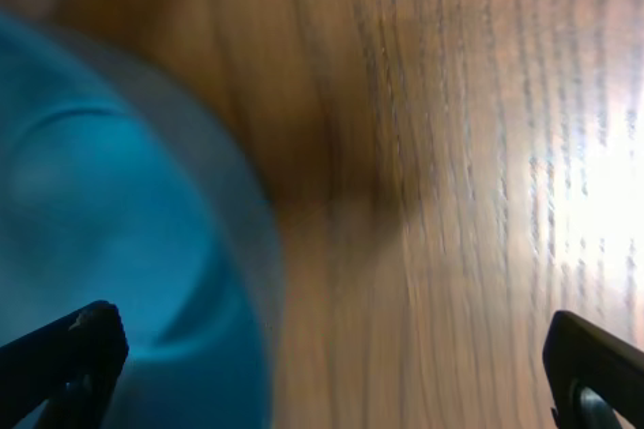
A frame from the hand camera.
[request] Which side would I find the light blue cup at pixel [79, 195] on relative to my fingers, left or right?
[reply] left
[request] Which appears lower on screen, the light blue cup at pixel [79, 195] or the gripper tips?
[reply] the gripper tips
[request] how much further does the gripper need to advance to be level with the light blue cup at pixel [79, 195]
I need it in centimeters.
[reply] 7.2
